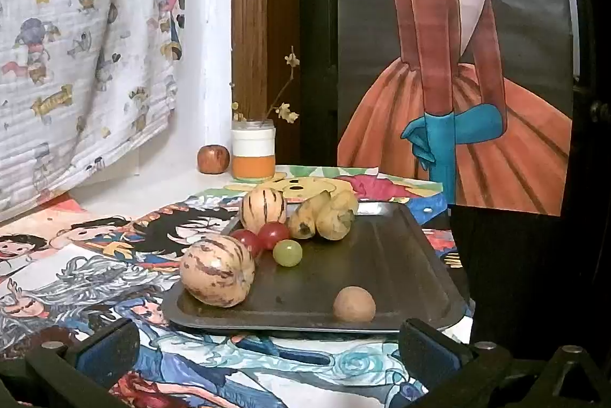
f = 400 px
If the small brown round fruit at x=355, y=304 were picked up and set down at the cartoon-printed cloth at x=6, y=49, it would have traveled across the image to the left.
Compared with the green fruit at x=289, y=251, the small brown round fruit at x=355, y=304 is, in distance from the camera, closer.
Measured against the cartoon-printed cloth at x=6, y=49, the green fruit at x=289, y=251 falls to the right in the image.
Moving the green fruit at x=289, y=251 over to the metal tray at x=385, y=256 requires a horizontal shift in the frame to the right.
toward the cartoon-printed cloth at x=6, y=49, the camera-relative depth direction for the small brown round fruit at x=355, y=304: farther
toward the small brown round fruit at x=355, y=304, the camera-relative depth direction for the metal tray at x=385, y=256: closer
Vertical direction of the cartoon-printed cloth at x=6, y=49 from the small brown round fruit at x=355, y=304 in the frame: up
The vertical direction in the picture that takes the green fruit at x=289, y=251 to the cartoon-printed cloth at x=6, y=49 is up.
